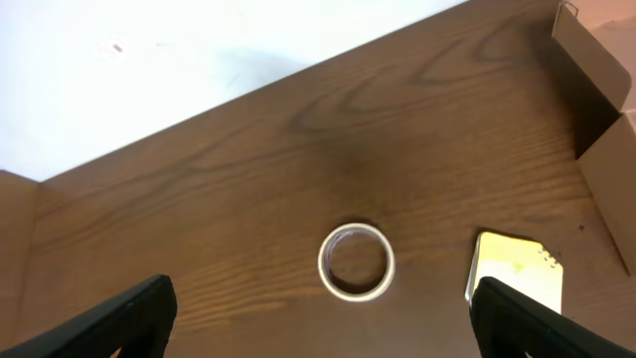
The hand-frame displacement from the fingertips to the box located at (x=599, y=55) is 27 cm right, 4 cm up and 26 cm forward.
For alignment with the white tape roll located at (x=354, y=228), the direction of travel is right.
Distance from the fingertips to the small yellow spiral-bound notebook: 33 cm.
From the lens, the white tape roll is about 40 cm away.
